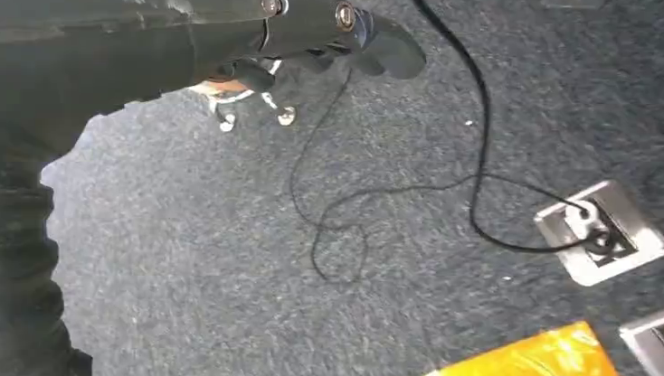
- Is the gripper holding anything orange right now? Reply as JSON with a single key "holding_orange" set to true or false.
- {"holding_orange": false}
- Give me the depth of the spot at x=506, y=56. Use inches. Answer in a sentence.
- It's about 27.1 inches away.
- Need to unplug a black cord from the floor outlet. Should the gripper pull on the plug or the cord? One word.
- Plug
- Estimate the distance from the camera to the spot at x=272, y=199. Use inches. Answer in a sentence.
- The camera is 33.8 inches from the spot at x=272, y=199.
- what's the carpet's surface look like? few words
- speckled blue-grey, short pile
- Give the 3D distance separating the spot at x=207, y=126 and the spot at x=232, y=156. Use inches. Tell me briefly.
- About 6.4 inches, straight-line.
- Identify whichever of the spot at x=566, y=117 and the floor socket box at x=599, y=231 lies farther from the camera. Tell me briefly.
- The spot at x=566, y=117, I'd say.
